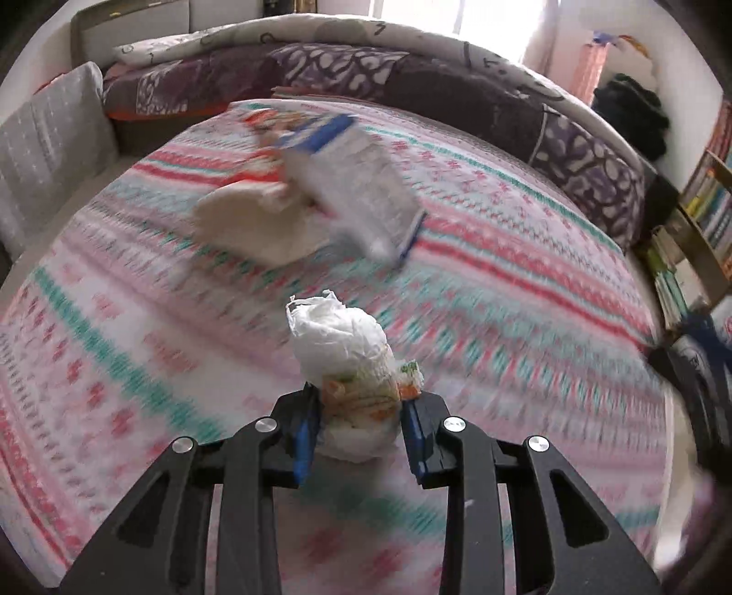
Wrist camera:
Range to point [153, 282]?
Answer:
roughly 5.6 in
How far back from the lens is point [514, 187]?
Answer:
roughly 9.8 in
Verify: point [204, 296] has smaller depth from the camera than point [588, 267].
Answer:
yes
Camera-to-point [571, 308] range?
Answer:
roughly 6.8 in
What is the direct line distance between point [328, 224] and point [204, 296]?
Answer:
roughly 3.2 in
